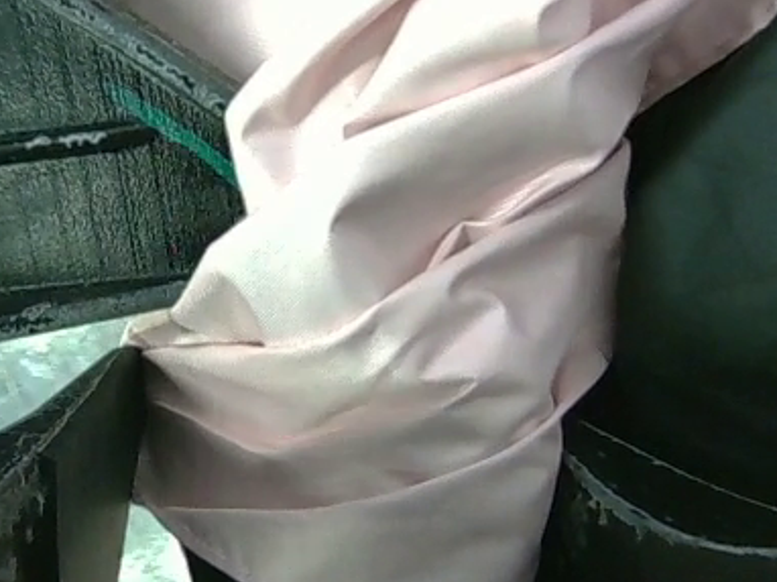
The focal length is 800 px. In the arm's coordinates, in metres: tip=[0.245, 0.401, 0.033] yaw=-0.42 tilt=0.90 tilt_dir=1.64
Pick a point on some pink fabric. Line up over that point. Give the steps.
Pink fabric: at (448, 19)
Where the gripper would land: (296, 369)
Gap right in the picture ≈ 0.044 m
Gap up in the picture ≈ 0.053 m
Picture right, in the arm's axes = (cos(yaw), sin(yaw)) = (cos(-0.42), sin(-0.42)) = (0.913, -0.408)
Picture up, in the arm's axes = (-sin(yaw), cos(yaw)) = (0.408, 0.913)
Move = gap right × picture right + gap up × picture up = 0.044 × (0.913, -0.408) + 0.053 × (0.408, 0.913) = (0.062, 0.030) m
Goal = tip + move = (0.245, 0.401) + (0.062, 0.030) = (0.307, 0.431) m
Length of the move = √(0.062² + 0.030²) = 0.069 m
Already lined up (within 0.02 m)? 0.069 ≥ 0.02, so no
